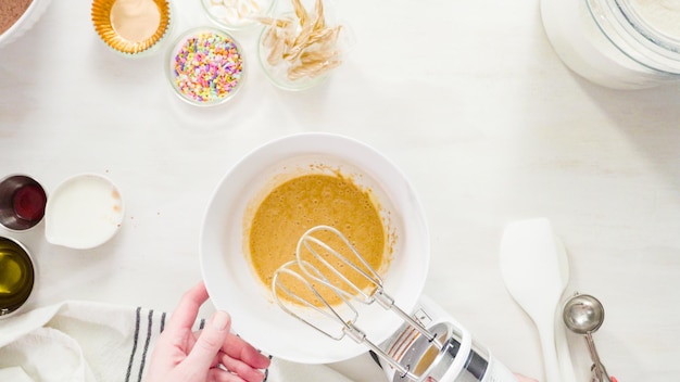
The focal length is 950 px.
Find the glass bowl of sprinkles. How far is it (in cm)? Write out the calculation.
Position in the image: (205, 66)
Edge pixels: (181, 36), (229, 99)
Apparent size = √((229 - 181)² + (99 - 36)²) = 79 px
Physical size ≈ 8.6 cm
Distance = focal length · physical size / apparent size = 950 · 8.6 / 79 = 103.4 cm
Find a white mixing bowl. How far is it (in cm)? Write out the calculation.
Position in the image: (256, 296)
Edge pixels: (215, 303), (408, 183)
Apparent size = √((408 - 215)² + (303 - 183)²) = 227 px
Physical size ≈ 23.5 cm
Distance = focal length · physical size / apparent size = 950 · 23.5 / 227 = 98.3 cm
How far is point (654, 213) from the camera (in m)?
1.048
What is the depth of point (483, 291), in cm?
104.1
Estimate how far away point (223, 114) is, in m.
1.042
